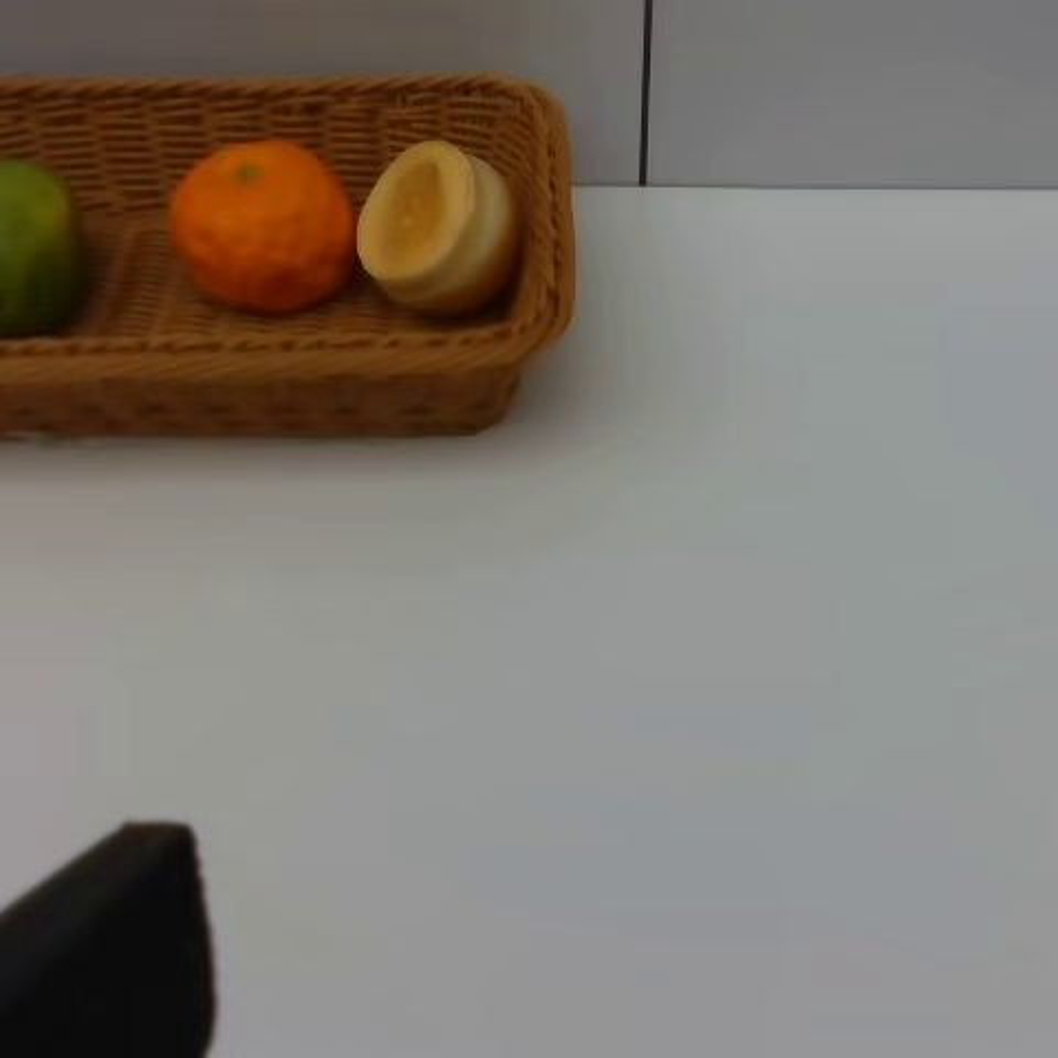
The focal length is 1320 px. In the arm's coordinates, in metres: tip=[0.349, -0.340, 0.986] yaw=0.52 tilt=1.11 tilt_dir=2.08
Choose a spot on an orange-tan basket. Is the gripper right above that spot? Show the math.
Orange-tan basket: pixel (254, 386)
Going straight down, the gripper lands: below the picture
Offset right in the picture ≈ -0.157 m
Offset up in the picture ≈ 0.323 m
Picture right, in the arm's axes = (cos(yaw), sin(yaw)) = (cos(0.52), sin(0.52)) = (0.868, 0.497)
Picture up, in the arm's axes = (-sin(yaw), cos(yaw)) = (-0.497, 0.868)
Move = offset right × picture right + offset up × picture up = -0.157 × (0.868, 0.497) + 0.323 × (-0.497, 0.868) = (-0.297, 0.202) m
Target = tip + move = (0.349, -0.340) + (-0.297, 0.202) = (0.052, -0.138) m
Distance to move = √((-0.297)² + 0.202²) = 0.359 m
Lined up (within 0.02 m)? 0.359 ≥ 0.02, so no
